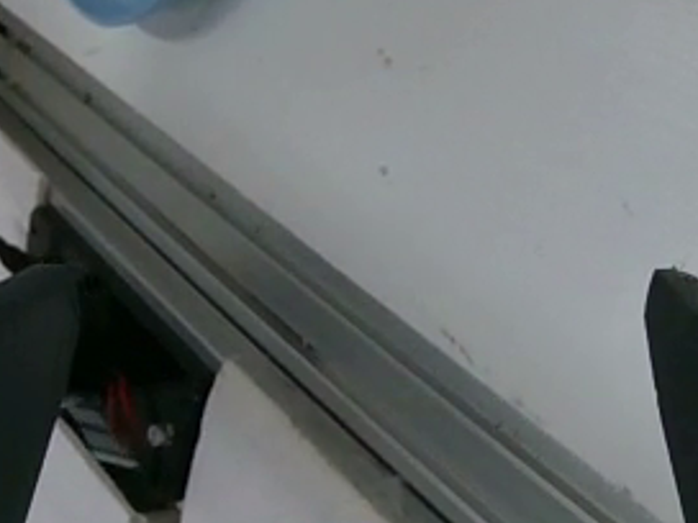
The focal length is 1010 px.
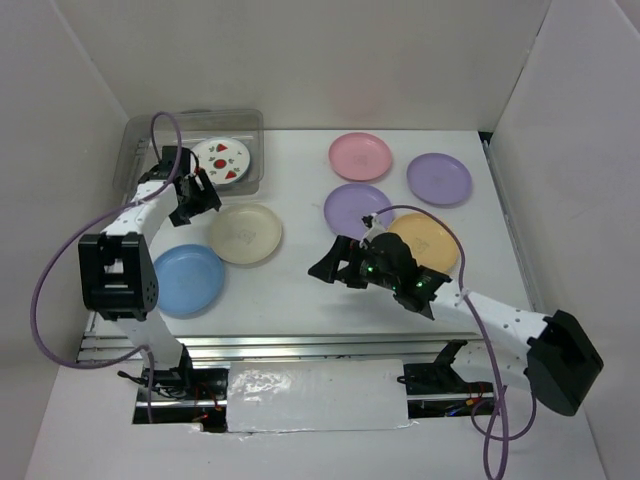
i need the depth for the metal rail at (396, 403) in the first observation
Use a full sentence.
In camera coordinates, the metal rail at (396, 403) in the first observation has a depth of 36.6cm.
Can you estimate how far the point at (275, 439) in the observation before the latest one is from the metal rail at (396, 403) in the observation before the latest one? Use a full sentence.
The direct distance between the metal rail at (396, 403) in the observation before the latest one and the point at (275, 439) in the observation before the latest one works out to 6.8cm.
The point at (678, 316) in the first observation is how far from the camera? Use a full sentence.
From where the picture was taken, the point at (678, 316) in the first observation is about 13.2cm away.
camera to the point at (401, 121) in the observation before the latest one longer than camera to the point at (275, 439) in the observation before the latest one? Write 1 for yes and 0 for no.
0
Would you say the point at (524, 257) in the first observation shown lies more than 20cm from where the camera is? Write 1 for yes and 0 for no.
1
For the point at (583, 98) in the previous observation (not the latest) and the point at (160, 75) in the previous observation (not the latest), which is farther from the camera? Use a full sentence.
In terms of distance to the camera, between the point at (583, 98) in the previous observation (not the latest) and the point at (160, 75) in the previous observation (not the latest) the larger belongs to the point at (160, 75) in the previous observation (not the latest).
